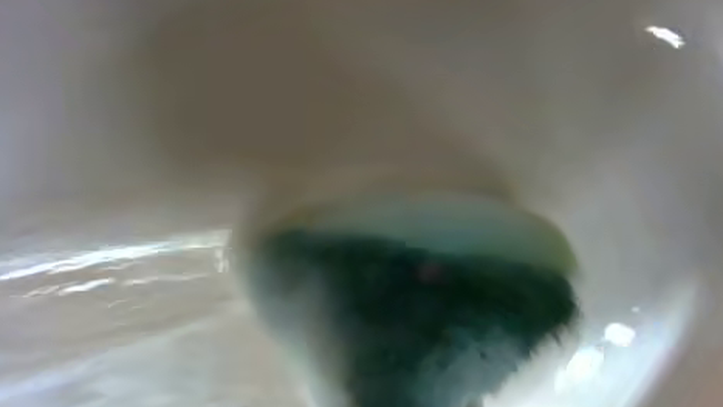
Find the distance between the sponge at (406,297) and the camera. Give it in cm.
8.7 centimeters
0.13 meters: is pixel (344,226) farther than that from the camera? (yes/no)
no
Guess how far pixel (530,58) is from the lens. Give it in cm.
7.9 centimeters
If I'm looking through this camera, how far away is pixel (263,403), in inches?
3.8 inches
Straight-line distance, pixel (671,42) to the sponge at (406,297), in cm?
6.4 centimeters
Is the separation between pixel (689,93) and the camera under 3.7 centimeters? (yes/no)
no
